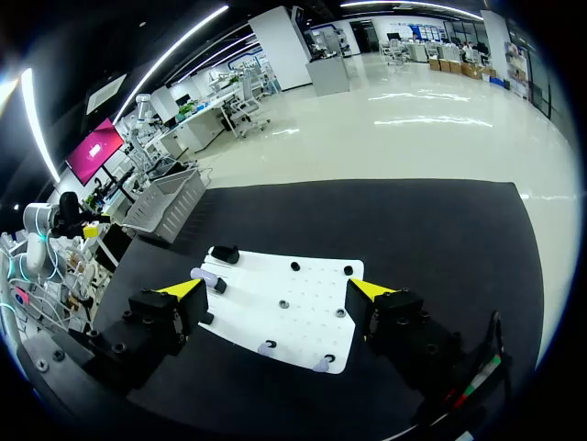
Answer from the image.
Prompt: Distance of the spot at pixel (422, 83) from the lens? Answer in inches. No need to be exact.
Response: It's roughly 97 inches from the lens.

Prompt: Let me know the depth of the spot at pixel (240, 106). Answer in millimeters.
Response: It's about 2999 millimeters away.

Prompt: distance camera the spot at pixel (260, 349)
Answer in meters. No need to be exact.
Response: Around 0.22 meters.

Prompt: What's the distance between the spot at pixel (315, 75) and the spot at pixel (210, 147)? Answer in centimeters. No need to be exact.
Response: Just about 260 centimeters.

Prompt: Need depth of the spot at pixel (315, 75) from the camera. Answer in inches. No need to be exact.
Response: The depth is 123 inches.

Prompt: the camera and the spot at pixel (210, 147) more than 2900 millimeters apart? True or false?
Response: true

